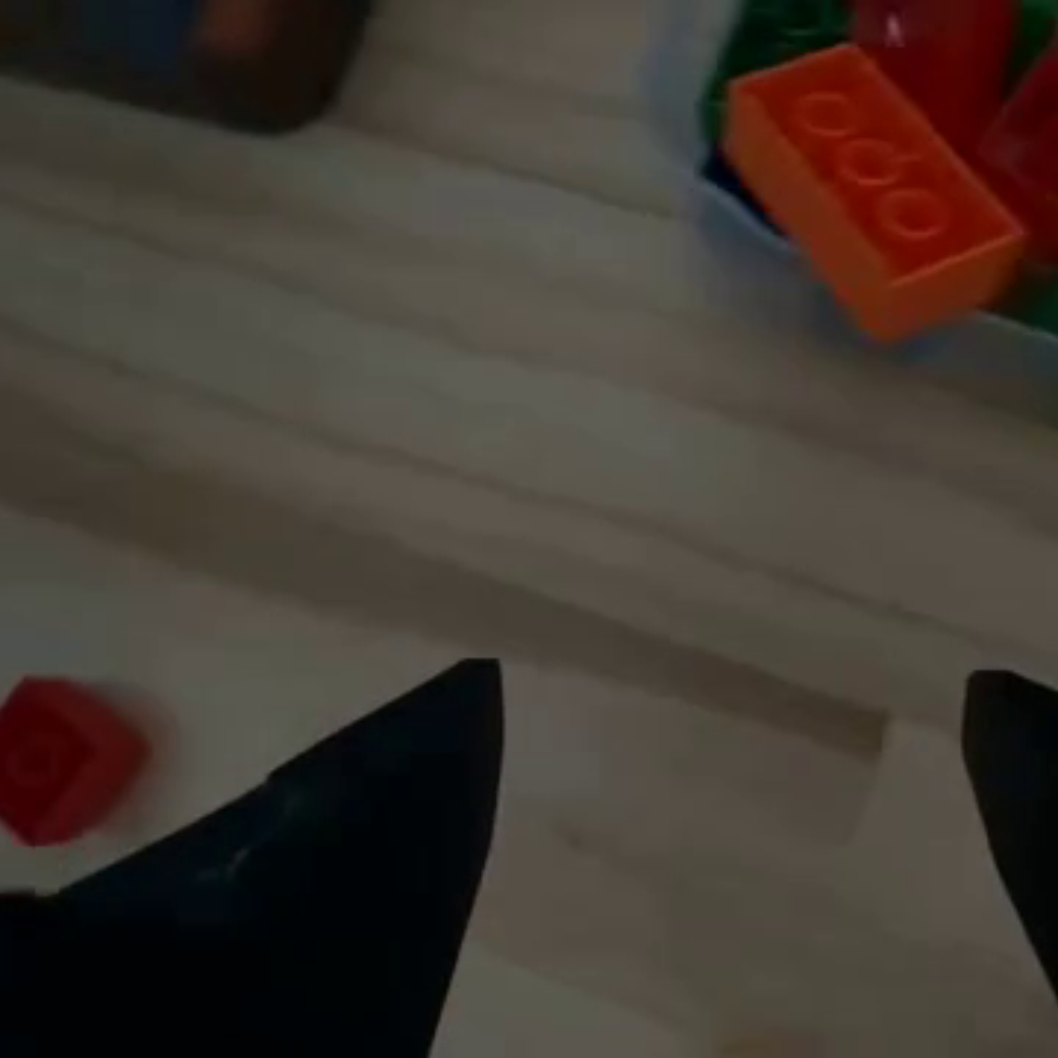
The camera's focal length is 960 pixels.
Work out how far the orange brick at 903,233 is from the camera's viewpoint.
The depth is 18.9 centimetres.

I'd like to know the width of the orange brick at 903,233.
The orange brick at 903,233: about 3.6 centimetres.

